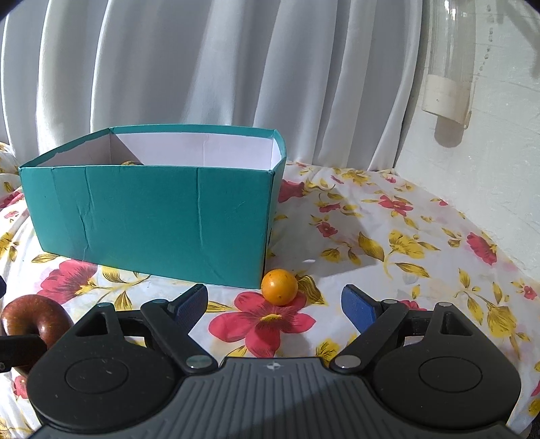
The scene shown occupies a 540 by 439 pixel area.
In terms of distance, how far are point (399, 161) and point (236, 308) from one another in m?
0.587

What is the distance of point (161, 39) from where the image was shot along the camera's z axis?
33.9cm

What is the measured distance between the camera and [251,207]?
0.586 ft

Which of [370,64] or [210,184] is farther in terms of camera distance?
[370,64]

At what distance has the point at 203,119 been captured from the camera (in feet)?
1.498

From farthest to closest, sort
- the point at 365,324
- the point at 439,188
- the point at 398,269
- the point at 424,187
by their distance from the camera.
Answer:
the point at 424,187
the point at 439,188
the point at 398,269
the point at 365,324

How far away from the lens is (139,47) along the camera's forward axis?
0.329m

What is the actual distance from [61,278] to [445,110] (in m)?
0.617

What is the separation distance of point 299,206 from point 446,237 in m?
0.251

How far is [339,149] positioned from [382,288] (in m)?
0.405

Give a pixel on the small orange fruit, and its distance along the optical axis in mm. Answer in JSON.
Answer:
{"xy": [279, 286], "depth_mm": 194}

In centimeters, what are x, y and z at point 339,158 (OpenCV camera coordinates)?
(15.6, -16.4, 56.7)

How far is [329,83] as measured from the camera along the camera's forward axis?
1.482ft

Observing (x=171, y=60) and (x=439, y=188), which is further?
(x=439, y=188)

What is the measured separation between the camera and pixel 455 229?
36.7 centimetres

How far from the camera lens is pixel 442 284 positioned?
24.3 cm

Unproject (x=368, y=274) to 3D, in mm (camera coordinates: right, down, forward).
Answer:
(102, 50, 252)

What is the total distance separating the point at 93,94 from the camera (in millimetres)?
338
